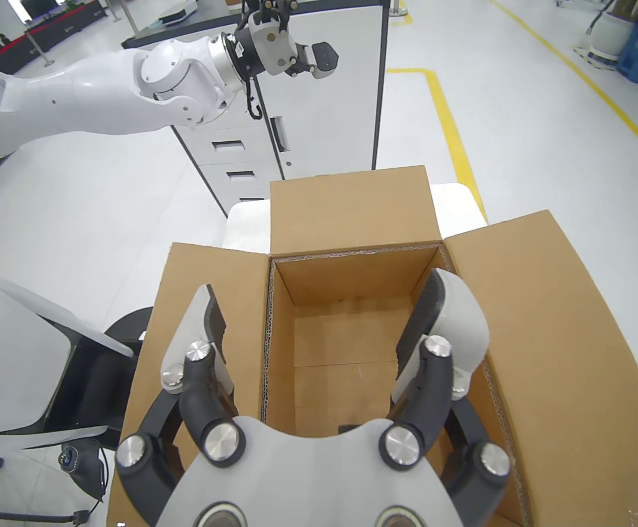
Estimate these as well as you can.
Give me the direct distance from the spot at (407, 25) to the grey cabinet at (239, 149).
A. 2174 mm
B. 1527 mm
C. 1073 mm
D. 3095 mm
D
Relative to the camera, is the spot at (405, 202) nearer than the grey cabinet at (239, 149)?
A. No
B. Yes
B
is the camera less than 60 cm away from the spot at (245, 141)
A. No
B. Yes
A
